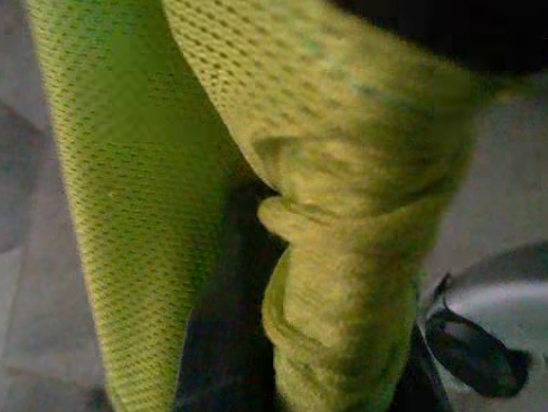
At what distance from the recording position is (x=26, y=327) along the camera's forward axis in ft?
2.125

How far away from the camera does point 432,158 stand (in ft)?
0.209

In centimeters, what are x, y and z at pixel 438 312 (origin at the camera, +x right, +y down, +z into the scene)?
(13.9, 9.0, 38.9)

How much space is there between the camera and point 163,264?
0.094 m

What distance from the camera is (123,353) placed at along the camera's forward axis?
0.100 m

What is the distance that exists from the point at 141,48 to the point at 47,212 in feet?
2.317

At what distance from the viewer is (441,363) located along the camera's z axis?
1.288 feet

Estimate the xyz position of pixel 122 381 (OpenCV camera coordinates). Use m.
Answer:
(-0.034, 0.039, 0.101)

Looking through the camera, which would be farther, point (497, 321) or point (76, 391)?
point (76, 391)

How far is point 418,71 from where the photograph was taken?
5.7 centimetres

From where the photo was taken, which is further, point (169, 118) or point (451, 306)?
point (451, 306)

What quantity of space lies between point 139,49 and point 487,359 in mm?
367

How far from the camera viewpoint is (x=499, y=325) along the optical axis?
341 millimetres

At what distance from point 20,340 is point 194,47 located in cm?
71.0

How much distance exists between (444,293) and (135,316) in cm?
35.1

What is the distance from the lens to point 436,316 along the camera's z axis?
39.1 centimetres

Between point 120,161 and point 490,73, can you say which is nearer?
point 490,73
